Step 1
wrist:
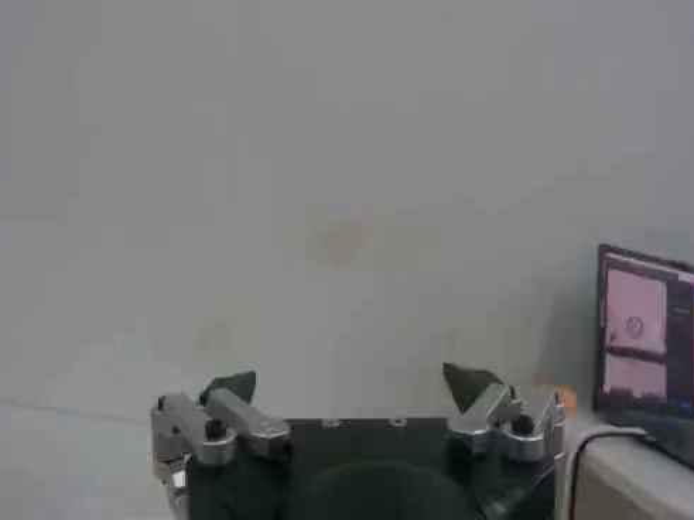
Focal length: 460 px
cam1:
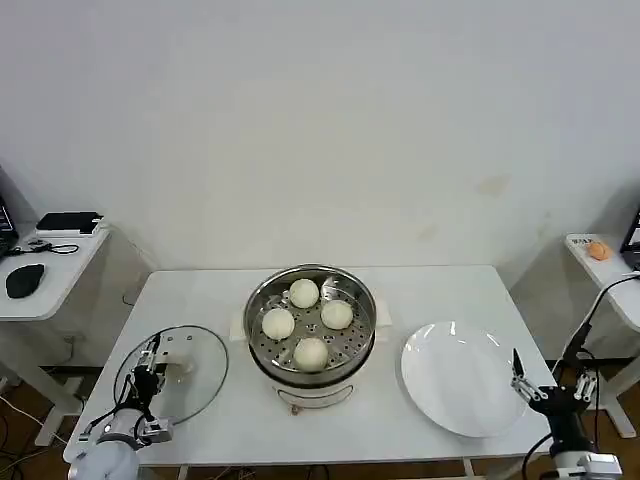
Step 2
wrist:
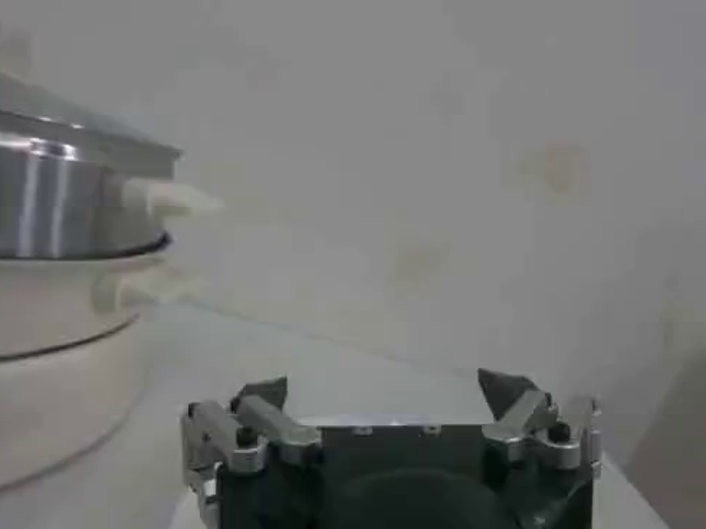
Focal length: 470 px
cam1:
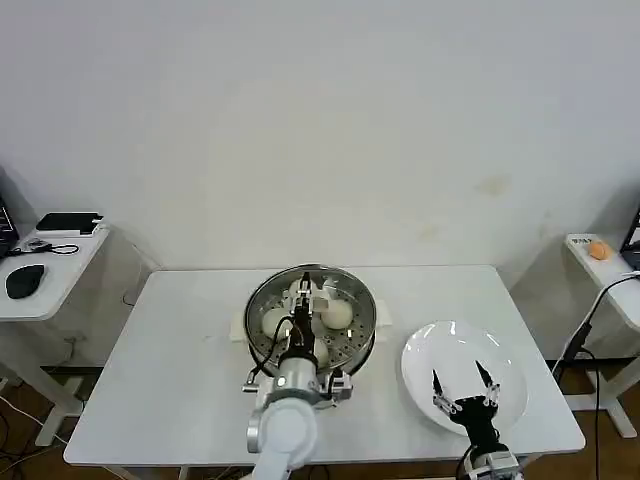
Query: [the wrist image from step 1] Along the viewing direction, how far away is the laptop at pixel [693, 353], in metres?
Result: 0.726 m
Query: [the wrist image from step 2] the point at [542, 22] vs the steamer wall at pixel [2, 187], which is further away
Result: the point at [542, 22]
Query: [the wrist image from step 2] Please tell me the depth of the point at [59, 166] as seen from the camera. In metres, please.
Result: 0.246 m
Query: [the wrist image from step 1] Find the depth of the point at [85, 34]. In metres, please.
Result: 0.613 m
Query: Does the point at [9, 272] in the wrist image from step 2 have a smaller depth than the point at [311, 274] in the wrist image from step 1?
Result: yes
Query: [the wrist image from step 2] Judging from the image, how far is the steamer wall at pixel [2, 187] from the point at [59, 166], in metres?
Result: 0.028 m
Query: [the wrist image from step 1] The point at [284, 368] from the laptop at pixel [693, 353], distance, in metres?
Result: 0.634 m
